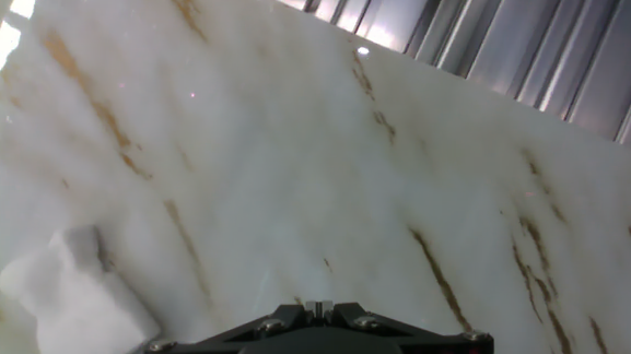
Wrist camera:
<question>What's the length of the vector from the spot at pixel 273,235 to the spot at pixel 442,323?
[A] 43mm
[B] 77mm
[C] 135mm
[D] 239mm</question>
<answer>C</answer>
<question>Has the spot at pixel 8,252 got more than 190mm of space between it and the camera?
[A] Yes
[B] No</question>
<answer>A</answer>
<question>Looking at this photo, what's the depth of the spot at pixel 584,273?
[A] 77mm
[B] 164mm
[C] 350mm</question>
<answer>C</answer>
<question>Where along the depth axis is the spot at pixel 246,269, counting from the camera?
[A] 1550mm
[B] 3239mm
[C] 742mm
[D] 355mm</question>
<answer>D</answer>
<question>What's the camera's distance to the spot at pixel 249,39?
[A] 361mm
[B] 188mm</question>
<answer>A</answer>
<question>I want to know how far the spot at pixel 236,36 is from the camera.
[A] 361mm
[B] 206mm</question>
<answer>A</answer>
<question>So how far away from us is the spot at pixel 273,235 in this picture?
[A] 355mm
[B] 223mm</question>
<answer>A</answer>
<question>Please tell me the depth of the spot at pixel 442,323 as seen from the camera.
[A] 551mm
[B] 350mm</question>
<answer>B</answer>
